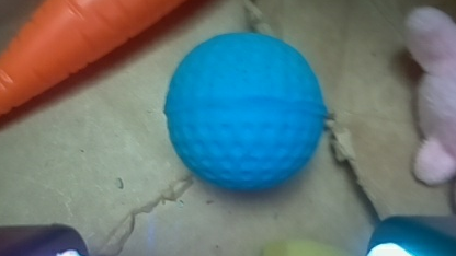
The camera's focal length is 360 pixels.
Q: Camera distance of the blue ball at column 243, row 104? Roughly is fine. Tell me briefly.
A: Depth: 8 cm.
Q: What's the minimum gripper opening that fits around the blue ball at column 243, row 104? Roughly is fine. Tell me briefly.
A: About 4 cm across.
